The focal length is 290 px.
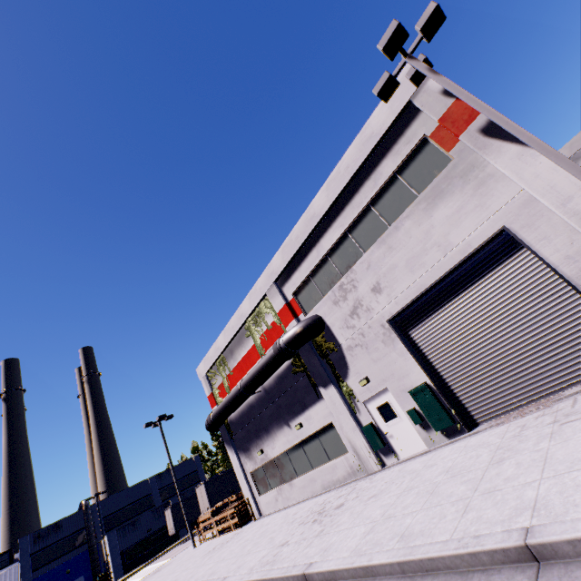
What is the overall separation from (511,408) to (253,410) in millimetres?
13776

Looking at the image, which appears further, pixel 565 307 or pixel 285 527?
pixel 285 527

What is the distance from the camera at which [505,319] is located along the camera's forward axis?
909 centimetres

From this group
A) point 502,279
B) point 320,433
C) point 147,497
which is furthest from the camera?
point 147,497

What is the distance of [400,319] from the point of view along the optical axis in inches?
456

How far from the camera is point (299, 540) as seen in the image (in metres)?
8.86

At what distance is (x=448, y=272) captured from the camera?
32.5ft

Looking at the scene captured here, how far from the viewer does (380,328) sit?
11.8 meters

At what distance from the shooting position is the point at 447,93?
31.1 ft

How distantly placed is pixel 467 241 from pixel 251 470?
18.4 m

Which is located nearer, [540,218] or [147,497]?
[540,218]

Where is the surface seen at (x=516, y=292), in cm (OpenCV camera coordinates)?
(690, 7, 885)

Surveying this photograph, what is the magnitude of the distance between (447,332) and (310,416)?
26.8ft

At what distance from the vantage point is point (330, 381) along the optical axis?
1359 centimetres

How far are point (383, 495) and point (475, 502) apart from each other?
3.91 metres

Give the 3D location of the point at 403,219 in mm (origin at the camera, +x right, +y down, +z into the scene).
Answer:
(4258, -2685, 10945)

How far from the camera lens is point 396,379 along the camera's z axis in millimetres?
11477

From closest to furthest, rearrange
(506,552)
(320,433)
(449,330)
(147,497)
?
(506,552)
(449,330)
(320,433)
(147,497)

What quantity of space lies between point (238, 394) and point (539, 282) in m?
15.1

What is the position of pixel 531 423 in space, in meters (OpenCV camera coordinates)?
(5.87, 3.24, 7.07)

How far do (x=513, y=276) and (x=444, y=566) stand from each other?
789 centimetres

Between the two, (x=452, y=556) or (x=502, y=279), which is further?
(x=502, y=279)

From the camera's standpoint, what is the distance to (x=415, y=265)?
10.7 metres
